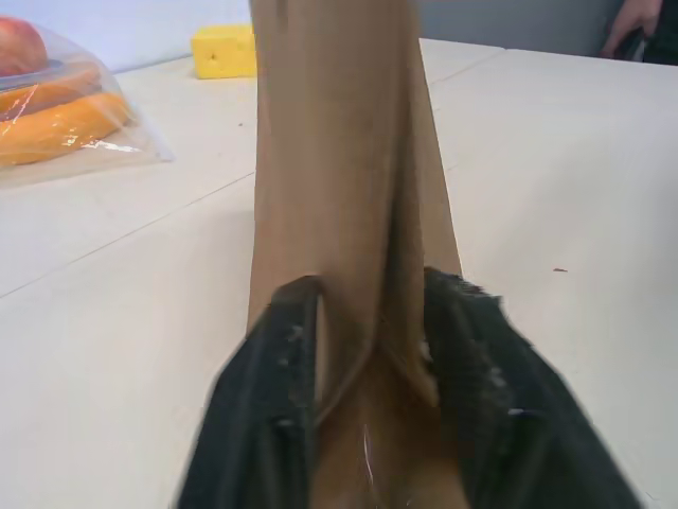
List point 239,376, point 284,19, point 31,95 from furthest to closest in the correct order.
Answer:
point 31,95 → point 284,19 → point 239,376

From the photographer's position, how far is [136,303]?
21.4 cm

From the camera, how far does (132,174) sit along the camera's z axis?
33.5cm

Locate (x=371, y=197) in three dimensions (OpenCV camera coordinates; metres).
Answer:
(0.006, -0.011, 0.076)

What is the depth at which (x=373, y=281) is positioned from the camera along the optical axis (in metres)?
0.08

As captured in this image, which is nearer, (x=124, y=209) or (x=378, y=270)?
(x=378, y=270)

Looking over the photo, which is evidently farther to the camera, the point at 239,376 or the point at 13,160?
the point at 13,160

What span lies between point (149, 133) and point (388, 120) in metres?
0.39

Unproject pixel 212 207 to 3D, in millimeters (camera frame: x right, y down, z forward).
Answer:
(-88, -35, 290)

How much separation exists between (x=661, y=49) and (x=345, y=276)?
1.11 metres

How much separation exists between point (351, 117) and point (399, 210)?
0.02 metres

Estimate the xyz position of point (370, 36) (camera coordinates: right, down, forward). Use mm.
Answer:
(5, -37, 69)

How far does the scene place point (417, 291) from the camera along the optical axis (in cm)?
7.9

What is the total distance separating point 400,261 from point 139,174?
31.7 centimetres

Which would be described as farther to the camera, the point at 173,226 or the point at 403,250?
the point at 173,226

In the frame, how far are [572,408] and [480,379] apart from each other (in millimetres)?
13

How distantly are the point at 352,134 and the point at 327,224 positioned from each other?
0.02m

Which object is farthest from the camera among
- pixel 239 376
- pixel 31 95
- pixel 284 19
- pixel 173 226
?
pixel 31 95

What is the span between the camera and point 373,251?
0.08 meters

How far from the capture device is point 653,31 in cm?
86.7

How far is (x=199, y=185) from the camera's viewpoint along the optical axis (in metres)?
0.32

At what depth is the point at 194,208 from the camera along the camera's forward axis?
28.9 centimetres

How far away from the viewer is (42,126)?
0.34m
